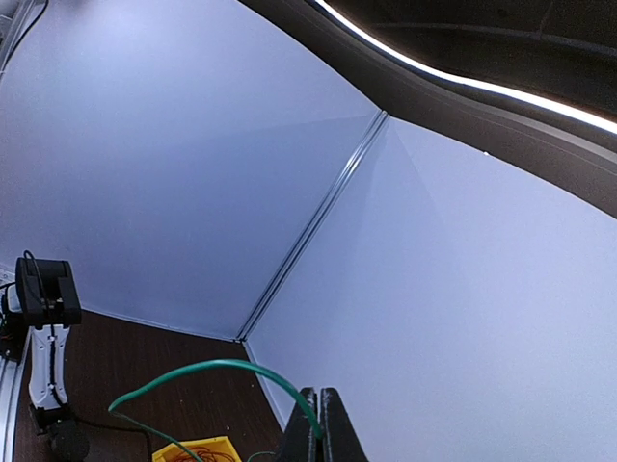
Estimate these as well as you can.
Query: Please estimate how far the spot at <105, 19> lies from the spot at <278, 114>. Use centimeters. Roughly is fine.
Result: Approx. 52cm.
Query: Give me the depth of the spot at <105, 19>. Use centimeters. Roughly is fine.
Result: Approx. 53cm.
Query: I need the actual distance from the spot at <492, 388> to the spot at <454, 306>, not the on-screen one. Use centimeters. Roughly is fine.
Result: Approx. 20cm.
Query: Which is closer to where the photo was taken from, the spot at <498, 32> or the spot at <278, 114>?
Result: The spot at <278, 114>.
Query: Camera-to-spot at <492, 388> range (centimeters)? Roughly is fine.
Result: Approx. 52cm.
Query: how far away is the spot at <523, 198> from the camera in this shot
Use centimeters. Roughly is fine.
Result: Approx. 59cm.
